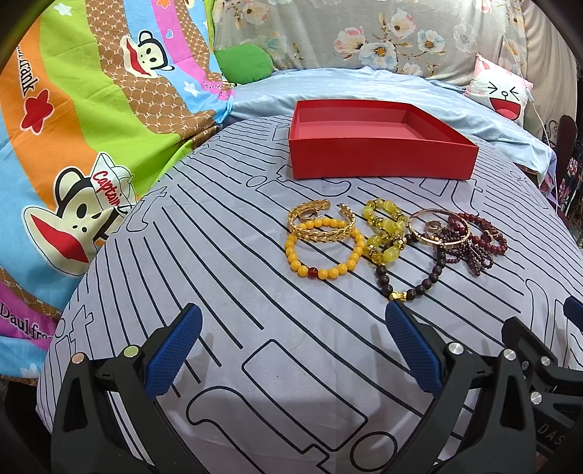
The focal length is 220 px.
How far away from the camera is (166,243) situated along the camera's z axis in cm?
20.0

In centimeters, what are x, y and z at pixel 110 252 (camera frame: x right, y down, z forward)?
(-21.1, 1.8, 19.8)

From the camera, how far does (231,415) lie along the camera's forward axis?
0.09 meters

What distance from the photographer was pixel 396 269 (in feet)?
0.51

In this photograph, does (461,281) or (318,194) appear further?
(318,194)

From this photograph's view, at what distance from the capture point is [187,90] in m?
0.45

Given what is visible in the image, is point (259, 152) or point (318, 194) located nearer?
point (318, 194)

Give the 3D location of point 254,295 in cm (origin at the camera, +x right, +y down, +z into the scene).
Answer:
(-2.6, 4.1, 15.3)

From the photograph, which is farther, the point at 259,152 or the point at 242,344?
the point at 259,152

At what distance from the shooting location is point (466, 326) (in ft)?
0.36

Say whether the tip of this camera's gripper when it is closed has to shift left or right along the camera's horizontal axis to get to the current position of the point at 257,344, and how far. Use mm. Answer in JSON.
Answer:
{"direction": "left", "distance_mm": 21}

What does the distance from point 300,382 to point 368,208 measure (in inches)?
6.05

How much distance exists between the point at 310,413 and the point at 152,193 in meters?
0.33

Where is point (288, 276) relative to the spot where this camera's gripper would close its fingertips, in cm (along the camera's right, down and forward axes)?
(-0.2, -0.6, 3.2)

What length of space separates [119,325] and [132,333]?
0.02m

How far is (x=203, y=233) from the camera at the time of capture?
0.20 metres

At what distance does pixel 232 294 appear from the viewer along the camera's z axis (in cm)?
15.5

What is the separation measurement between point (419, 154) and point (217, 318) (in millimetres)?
255

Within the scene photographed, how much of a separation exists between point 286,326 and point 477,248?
0.548 ft

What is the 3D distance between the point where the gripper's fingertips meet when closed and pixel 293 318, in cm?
1.9

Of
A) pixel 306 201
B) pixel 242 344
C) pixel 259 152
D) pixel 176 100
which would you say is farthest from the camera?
pixel 176 100

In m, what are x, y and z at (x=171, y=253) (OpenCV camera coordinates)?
(-0.113, 0.016, 0.190)

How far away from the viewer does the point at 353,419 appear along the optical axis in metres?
0.09

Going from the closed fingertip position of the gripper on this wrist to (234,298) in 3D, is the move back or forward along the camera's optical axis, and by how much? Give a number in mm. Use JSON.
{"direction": "forward", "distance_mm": 22}

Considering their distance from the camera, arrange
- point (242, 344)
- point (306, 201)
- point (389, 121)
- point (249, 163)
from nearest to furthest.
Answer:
point (242, 344)
point (306, 201)
point (249, 163)
point (389, 121)

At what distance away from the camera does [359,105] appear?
1.212 ft

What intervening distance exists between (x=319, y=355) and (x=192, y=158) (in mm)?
365
